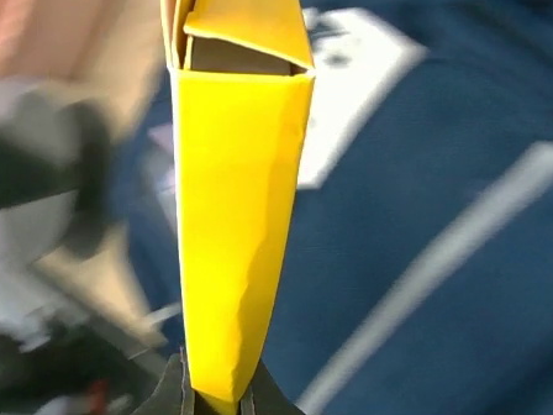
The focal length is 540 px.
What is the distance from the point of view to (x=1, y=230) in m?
0.609

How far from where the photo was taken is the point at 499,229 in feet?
0.845

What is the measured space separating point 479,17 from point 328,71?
0.088m

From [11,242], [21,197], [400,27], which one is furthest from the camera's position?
[11,242]

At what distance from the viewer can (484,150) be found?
0.879 feet

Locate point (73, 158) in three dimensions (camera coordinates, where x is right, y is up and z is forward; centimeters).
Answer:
(-23.8, 5.7, 61.0)

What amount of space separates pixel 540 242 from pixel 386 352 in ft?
0.311

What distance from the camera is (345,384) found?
1.002 feet

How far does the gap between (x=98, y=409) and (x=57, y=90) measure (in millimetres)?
384

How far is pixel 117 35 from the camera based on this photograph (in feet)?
1.943

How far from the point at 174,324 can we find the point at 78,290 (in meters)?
0.229

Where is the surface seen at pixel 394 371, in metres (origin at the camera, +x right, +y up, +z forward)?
(0.061, -0.086, 0.284)

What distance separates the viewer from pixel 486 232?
0.854 feet

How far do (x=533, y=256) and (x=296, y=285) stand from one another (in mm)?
147

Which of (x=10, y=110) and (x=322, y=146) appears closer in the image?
(x=322, y=146)

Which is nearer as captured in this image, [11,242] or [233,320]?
[233,320]

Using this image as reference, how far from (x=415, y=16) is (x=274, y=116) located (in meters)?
0.271

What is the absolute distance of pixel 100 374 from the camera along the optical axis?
0.586 m

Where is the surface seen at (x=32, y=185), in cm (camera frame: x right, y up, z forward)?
(-12.9, 1.2, 27.3)

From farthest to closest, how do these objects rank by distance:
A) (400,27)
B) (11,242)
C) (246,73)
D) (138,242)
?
(11,242), (138,242), (400,27), (246,73)

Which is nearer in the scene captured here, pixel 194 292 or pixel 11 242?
pixel 194 292

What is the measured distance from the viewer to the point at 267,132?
2.87 inches

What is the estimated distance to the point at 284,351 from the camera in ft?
1.151
